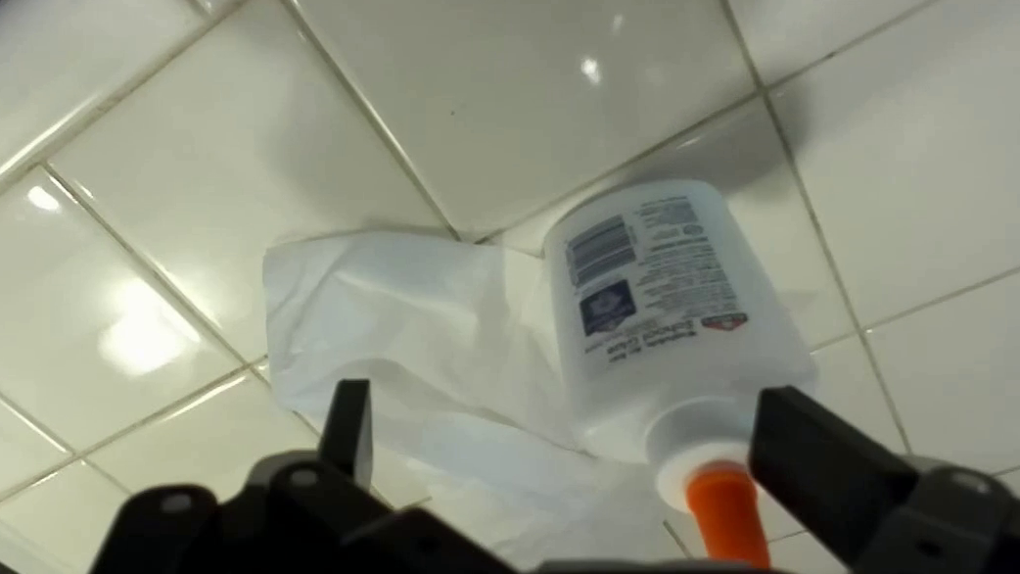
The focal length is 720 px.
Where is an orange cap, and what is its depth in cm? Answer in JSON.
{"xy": [719, 487], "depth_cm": 17.7}
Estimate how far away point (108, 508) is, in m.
0.39
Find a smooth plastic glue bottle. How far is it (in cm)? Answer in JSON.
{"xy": [680, 340], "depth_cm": 19.4}
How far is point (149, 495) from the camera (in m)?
0.11
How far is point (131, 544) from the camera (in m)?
0.10
